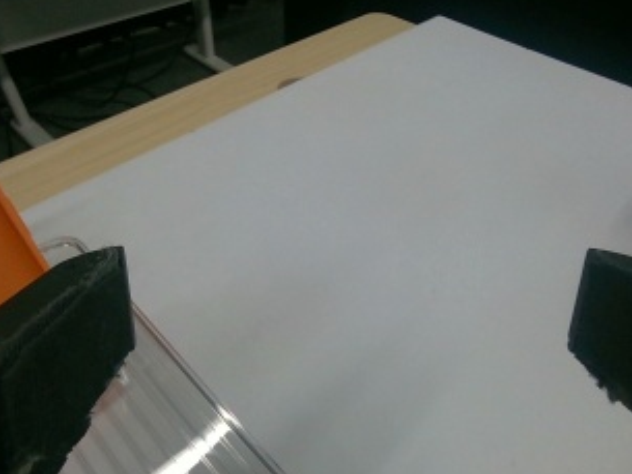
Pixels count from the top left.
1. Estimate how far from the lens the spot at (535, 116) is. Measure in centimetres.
Maybe 43.7 cm.
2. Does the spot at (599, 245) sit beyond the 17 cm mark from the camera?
Yes.
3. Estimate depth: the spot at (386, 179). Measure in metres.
The spot at (386, 179) sits about 0.362 m away.
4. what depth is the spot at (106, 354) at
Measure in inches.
About 2.9 in.
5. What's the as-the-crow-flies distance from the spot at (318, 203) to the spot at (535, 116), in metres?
I'd say 0.251 m.
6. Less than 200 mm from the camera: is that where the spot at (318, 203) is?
No.
